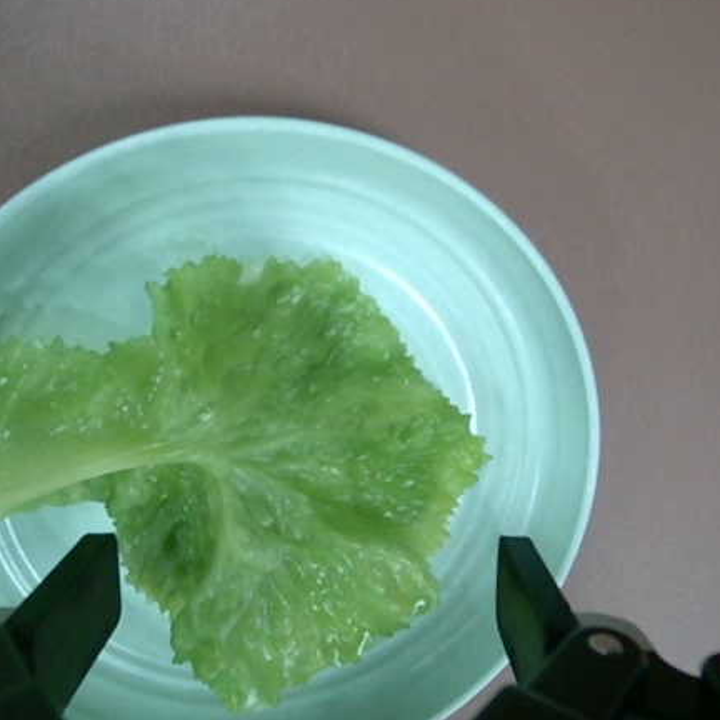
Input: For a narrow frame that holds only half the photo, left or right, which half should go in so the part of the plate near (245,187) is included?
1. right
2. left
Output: 2. left
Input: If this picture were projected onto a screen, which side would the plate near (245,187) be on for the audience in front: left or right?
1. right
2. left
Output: 2. left
